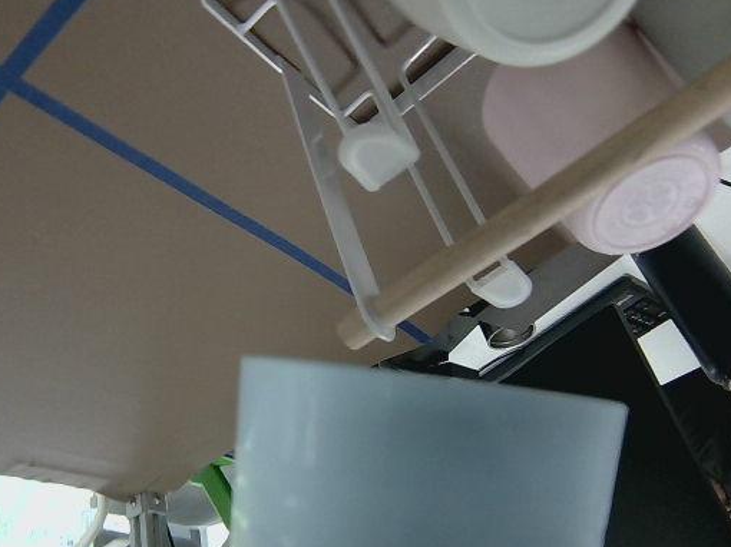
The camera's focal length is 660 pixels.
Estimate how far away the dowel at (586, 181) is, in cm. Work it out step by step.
Actual size ≈ 1.3 cm
Endpoints: (574, 162), (596, 195)
Size in the image = √((596 − 574)² + (195 − 162)²) = 40 px
Depth = focal length × actual size ÷ size in the image = 660 × 1.3 ÷ 40 = 21.4 cm
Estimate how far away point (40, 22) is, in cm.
30.5
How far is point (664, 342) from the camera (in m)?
0.981
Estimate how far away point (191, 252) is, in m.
0.451
